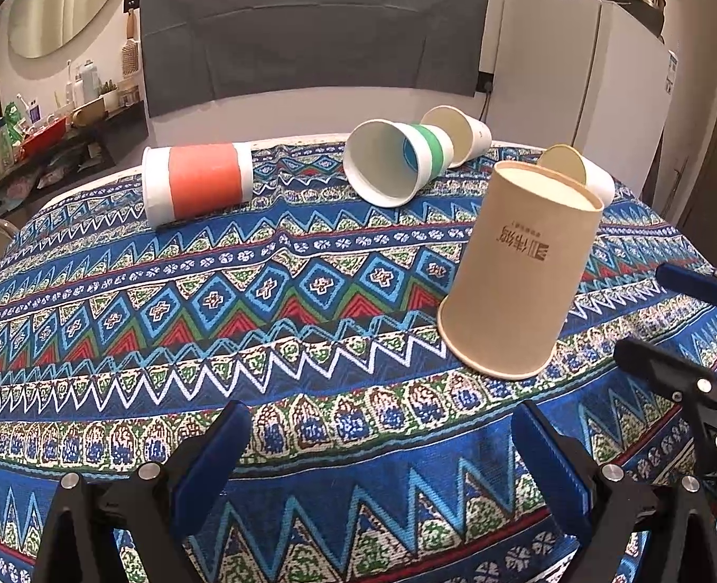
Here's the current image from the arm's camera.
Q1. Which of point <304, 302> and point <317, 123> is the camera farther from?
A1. Point <317, 123>.

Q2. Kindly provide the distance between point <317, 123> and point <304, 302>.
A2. Approximately 100.8 centimeters.

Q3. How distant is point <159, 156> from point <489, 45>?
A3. Approximately 124.7 centimeters.

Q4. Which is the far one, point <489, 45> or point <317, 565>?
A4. Point <489, 45>.

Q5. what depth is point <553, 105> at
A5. Approximately 75.5 centimeters.

